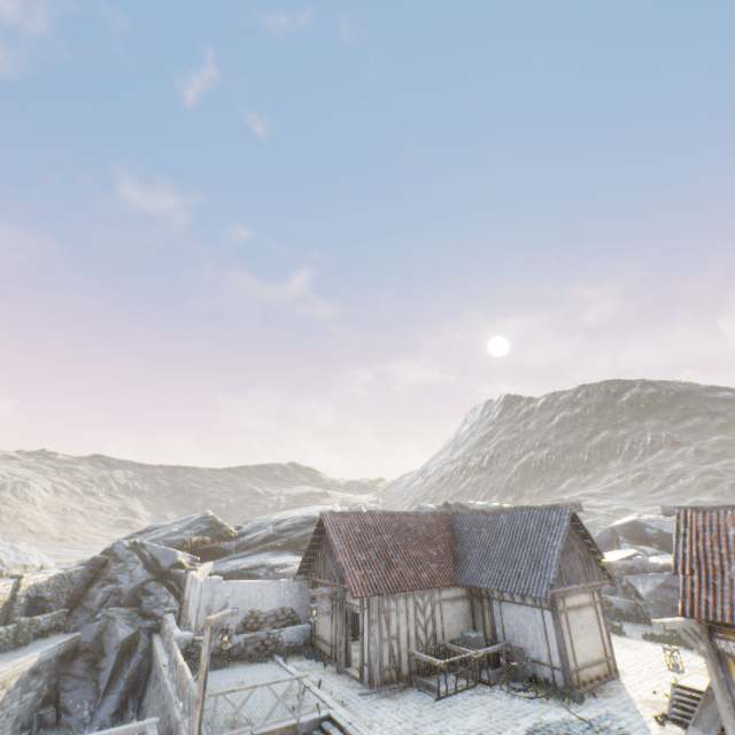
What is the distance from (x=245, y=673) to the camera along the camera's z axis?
14820mm

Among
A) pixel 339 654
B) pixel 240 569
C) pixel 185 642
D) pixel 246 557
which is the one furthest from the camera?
pixel 246 557

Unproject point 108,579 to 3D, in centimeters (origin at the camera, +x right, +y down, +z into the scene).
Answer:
(-1594, 1304, 2262)

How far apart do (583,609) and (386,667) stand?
7850 millimetres

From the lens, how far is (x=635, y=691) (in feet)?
41.4

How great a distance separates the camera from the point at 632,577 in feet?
73.4

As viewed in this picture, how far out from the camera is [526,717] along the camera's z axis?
36.6ft

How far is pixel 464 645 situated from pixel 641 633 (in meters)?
11.8

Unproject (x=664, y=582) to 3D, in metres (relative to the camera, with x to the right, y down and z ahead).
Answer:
(16.69, 12.10, 20.66)

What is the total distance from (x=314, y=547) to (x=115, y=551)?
52.6 feet

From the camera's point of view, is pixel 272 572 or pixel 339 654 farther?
pixel 272 572

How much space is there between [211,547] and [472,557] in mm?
22958

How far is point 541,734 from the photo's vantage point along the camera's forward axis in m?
10.2

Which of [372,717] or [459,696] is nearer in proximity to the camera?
[372,717]

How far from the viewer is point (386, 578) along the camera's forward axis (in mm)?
14977

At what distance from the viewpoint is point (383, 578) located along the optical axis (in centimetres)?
1497

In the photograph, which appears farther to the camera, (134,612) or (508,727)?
(134,612)

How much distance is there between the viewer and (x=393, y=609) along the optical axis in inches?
567

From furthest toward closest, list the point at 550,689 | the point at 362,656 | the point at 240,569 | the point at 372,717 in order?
the point at 240,569 → the point at 362,656 → the point at 550,689 → the point at 372,717

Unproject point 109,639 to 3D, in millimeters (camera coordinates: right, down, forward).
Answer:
(-13823, 14562, 19703)

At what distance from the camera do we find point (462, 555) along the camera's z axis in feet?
57.5

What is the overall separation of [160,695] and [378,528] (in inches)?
438

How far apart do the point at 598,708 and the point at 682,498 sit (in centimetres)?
6032
